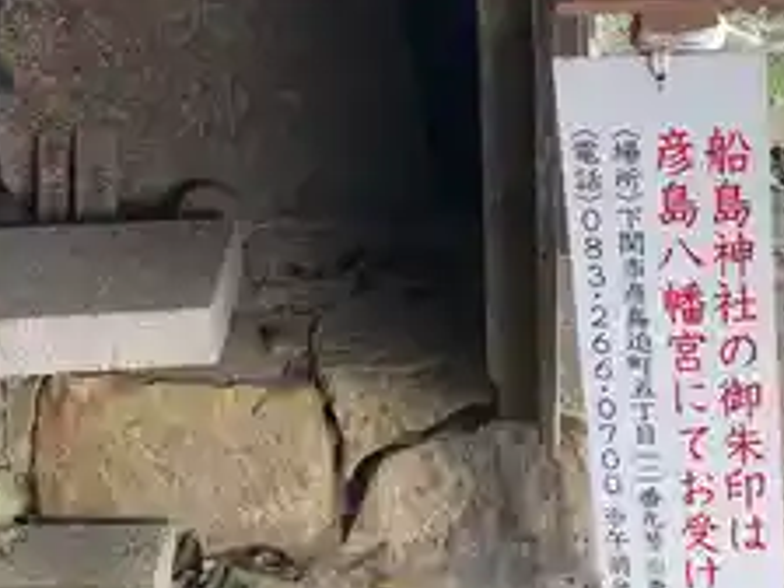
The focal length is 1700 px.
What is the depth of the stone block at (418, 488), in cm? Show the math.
Edges: (348, 543), (509, 429)
Physical size ≈ 39.2 cm
Size in the image = sqrt((509 - 348)^2 + (543 - 429)^2) = 197 px
Depth = focal length * physical size / size in the image = 1700 * 39.2 / 197 = 338.3 cm
